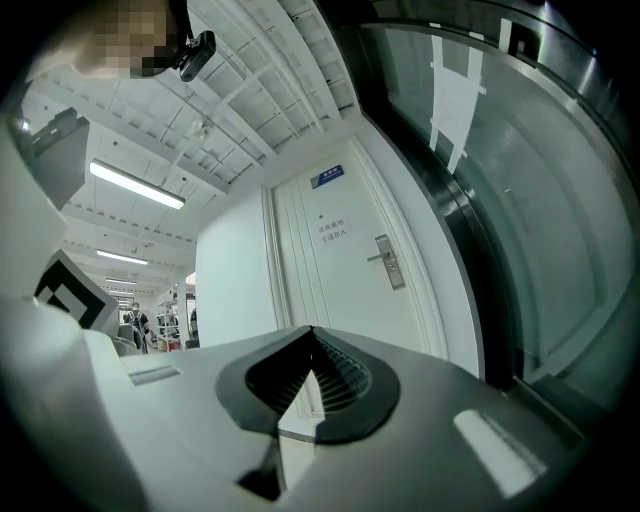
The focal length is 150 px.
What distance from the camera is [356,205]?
103.5cm

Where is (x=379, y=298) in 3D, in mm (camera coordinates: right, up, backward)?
(367, -282, -850)

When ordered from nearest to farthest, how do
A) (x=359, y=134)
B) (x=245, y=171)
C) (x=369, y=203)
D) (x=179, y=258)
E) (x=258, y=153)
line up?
(x=369, y=203), (x=359, y=134), (x=258, y=153), (x=245, y=171), (x=179, y=258)

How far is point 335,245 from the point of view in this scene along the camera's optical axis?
1047 mm

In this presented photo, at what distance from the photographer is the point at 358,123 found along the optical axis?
115.2 cm

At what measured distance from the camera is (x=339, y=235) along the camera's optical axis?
41.23 inches

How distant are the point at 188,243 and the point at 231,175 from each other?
2.450m

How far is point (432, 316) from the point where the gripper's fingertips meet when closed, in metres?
0.878

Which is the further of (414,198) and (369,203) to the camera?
(369,203)

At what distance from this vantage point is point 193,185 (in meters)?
1.702

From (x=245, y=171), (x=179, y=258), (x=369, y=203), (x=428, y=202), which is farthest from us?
(x=179, y=258)

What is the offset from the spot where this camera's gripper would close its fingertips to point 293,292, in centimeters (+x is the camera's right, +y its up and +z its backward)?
(-18.4, -25.8, -101.6)

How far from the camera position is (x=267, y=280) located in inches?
47.38

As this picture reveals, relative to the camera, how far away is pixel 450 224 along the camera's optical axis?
65.1 cm

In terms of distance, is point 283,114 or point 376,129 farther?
point 283,114

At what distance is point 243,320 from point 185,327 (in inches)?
149.43

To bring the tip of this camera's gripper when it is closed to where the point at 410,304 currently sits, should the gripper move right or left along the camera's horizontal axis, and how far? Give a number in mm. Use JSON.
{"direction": "right", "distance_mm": 536}

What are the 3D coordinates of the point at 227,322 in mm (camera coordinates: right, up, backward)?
(-946, -737, -1349)

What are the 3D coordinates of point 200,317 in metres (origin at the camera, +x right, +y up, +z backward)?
(-1.587, -0.886, -1.632)

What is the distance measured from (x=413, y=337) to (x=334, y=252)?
0.728 meters

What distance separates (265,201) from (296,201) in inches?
13.91

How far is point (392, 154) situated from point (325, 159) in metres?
0.583

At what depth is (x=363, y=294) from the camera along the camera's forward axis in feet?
2.944

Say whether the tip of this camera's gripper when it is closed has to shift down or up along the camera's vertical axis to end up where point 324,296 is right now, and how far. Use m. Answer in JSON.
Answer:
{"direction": "down", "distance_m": 0.254}

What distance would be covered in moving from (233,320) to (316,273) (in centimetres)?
101.5

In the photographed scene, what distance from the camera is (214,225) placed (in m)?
1.847

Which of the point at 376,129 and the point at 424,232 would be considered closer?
the point at 424,232
